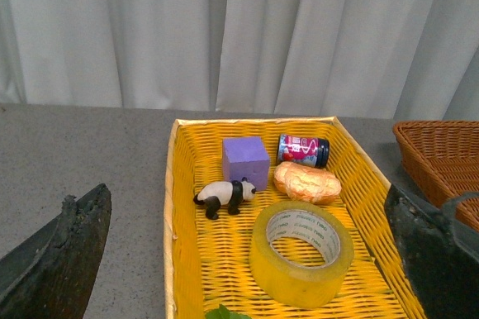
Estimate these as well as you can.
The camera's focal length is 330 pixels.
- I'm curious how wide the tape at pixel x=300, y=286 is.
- 10.2 centimetres
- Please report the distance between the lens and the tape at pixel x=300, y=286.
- 33.1 centimetres
